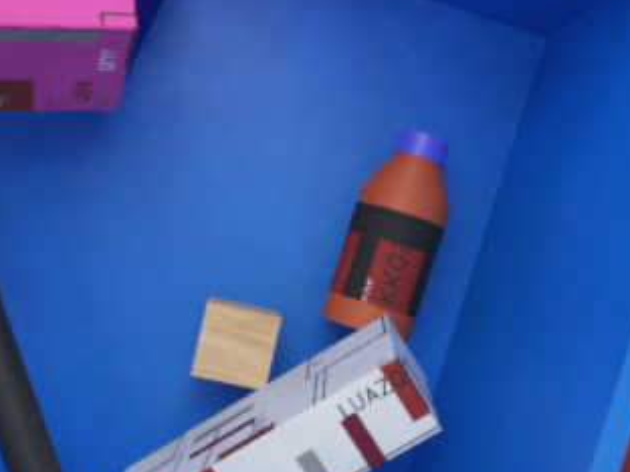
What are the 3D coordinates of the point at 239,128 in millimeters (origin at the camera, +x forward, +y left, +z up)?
(504, 45, 64)

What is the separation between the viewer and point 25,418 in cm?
39.8

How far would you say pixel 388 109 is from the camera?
0.513 m

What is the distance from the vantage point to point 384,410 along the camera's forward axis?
37.1cm

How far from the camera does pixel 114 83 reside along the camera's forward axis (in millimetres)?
379

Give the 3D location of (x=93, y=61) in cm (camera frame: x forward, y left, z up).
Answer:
(35.4, 9.3, 7.3)

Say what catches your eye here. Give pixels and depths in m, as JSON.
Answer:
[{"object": "bottle", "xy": [392, 237], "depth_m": 0.460}]

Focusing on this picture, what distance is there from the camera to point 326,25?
0.509 m

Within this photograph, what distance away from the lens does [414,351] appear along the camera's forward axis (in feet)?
1.686

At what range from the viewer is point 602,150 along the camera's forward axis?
1.252 feet

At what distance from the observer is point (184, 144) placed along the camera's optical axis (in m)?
0.501
